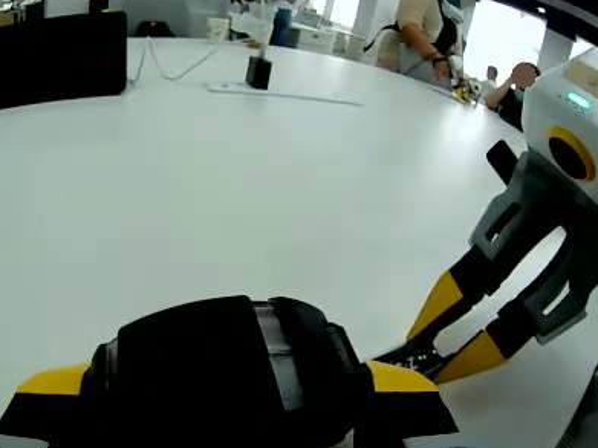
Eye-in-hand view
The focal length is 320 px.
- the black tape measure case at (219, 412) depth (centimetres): 6.3
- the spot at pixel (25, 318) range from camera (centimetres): 12.9
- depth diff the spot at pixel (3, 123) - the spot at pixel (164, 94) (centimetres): -16.0
